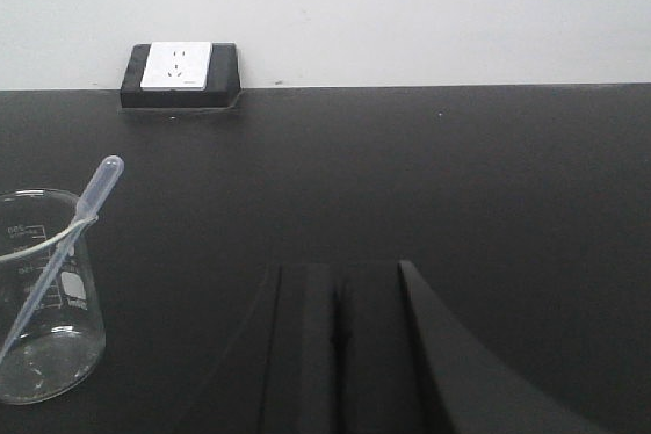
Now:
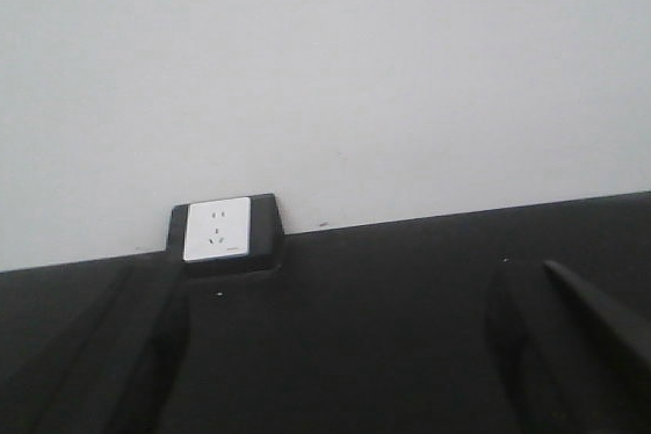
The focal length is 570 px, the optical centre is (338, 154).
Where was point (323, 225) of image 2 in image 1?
[278, 83]
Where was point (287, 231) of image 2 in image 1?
[243, 84]
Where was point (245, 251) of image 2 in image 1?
[201, 85]
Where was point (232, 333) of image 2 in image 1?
[182, 139]
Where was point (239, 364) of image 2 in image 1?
[186, 157]
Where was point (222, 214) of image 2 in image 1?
[182, 53]
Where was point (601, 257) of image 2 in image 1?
[524, 119]
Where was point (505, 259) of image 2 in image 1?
[440, 115]
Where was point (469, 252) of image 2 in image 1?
[409, 109]
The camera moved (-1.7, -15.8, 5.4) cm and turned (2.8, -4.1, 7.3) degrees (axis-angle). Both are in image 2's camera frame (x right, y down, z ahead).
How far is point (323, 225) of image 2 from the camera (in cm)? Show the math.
Match in image 1: (278, 83)
Lens distortion: small
Corrected for the turn = (278, 83) rotated by (-2.8, 4.1, -7.3) degrees = (312, 117)
Shift in y = 117 - 225 = -108 px
Pixels from centre = 117 - 154 = -37 px
Depth = (focal length · move down - pixels from centre · move ahead) / shift = (570 · (-15.8) - (-37) · 5.4) / (-108) = (-9006 - (-199.8)) / (-108) = -8806.2 / (-108) = 81.5 cm
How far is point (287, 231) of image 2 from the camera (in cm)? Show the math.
Match in image 1: (243, 84)
Lens distortion: small
Corrected for the turn = (243, 84) rotated by (-2.8, 4.1, -7.3) degrees = (278, 122)
Shift in y = 122 - 231 = -109 px
Pixels from centre = 122 - 154 = -32 px
Depth = (focal length · move down - pixels from centre · move ahead) / shift = (570 · (-15.8) - (-32) · 5.4) / (-109) = (-9006 - (-172.8)) / (-109) = -8833.2 / (-109) = 81.0 cm
